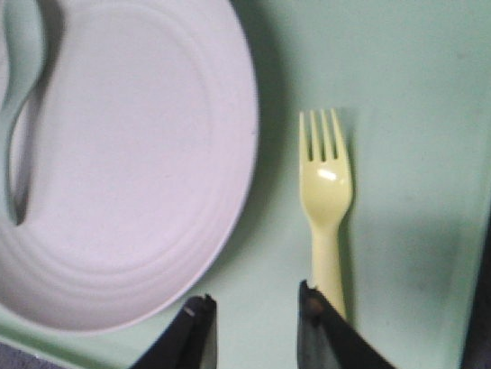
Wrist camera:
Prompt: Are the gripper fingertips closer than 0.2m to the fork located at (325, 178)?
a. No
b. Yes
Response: b.

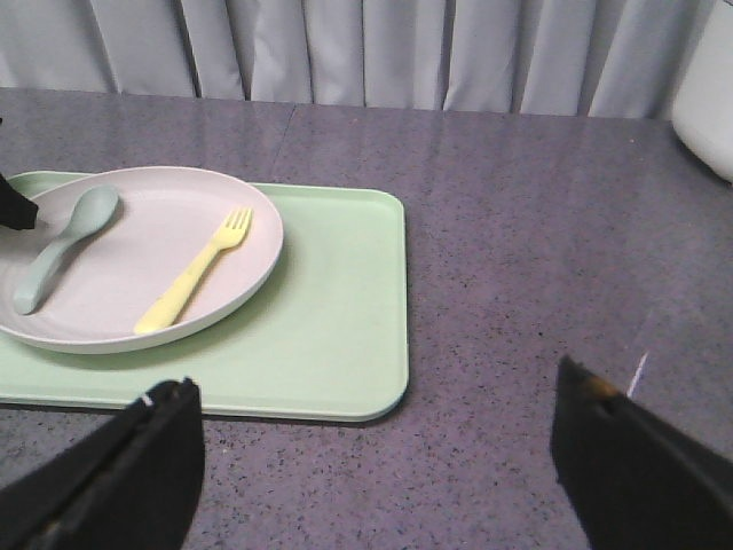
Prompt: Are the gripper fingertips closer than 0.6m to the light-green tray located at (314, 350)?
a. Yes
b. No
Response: a.

